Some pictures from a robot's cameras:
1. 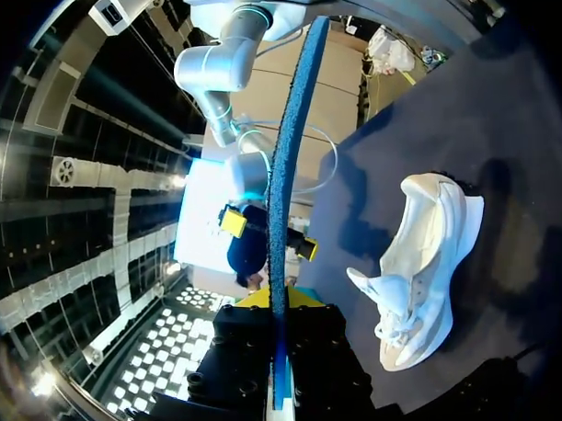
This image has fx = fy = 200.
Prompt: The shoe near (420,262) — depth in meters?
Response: The camera is 0.22 meters from the shoe near (420,262).

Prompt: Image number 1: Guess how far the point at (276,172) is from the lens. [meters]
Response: Somewhere near 0.07 meters.

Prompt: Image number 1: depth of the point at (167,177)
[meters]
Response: The camera is 5.60 meters from the point at (167,177).

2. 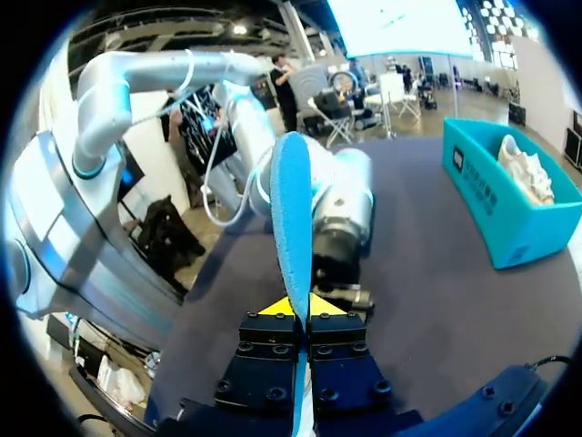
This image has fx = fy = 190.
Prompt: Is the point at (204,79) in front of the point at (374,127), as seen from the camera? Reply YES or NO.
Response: YES

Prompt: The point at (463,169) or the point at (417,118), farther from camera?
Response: The point at (417,118) is farther.

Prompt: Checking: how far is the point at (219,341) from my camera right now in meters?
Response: About 0.28 meters.

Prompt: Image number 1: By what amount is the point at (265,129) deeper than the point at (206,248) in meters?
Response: I'd say 0.38 meters.

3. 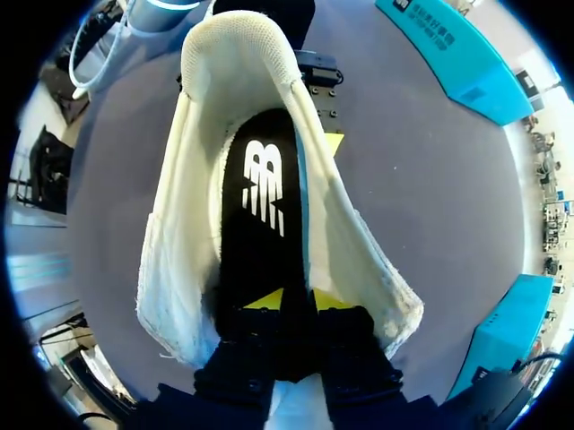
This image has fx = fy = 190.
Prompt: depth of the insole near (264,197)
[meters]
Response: The insole near (264,197) sits about 0.11 meters away.

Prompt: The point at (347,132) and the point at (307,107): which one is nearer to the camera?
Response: The point at (307,107) is nearer the lens.

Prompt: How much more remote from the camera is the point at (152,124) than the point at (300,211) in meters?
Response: About 0.03 meters.

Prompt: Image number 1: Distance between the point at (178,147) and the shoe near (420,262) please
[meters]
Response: The distance is about 6.90 meters.

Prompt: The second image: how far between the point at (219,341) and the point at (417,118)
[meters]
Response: Estimated: 4.08 meters.

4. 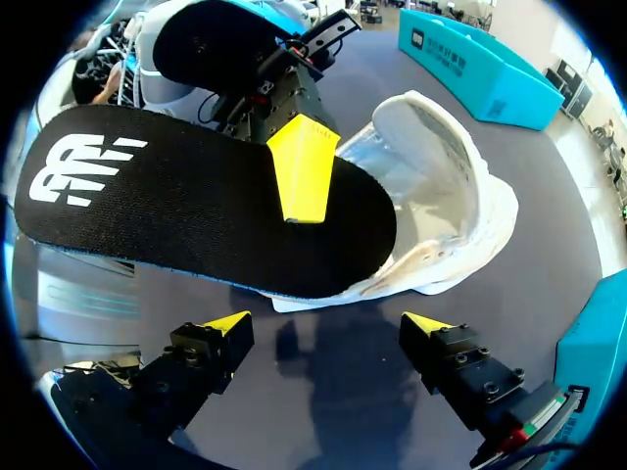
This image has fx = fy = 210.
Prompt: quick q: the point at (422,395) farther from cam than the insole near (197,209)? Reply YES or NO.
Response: YES

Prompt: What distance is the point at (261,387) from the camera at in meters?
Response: The depth is 0.17 meters.

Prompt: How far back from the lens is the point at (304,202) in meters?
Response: I'd estimate 0.07 meters.

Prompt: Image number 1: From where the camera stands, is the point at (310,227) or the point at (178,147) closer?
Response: The point at (310,227) is closer.

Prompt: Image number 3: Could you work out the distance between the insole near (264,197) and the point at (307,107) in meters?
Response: Best guess: 0.06 meters.

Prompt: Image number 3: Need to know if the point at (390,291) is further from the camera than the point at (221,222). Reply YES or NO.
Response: NO

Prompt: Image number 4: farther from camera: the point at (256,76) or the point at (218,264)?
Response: The point at (256,76), I'd say.

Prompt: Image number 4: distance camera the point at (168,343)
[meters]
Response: Depth: 0.19 meters.

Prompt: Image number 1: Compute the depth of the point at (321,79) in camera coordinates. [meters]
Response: The depth is 2.10 meters.

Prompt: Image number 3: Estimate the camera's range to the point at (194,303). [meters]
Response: Roughly 0.09 meters from the viewpoint.

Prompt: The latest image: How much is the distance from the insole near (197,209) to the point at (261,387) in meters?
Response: Roughly 0.21 meters in a straight line.

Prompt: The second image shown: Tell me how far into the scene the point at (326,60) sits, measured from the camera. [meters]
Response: Estimated at 3.83 meters.

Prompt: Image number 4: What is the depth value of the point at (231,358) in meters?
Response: Maybe 0.08 meters.

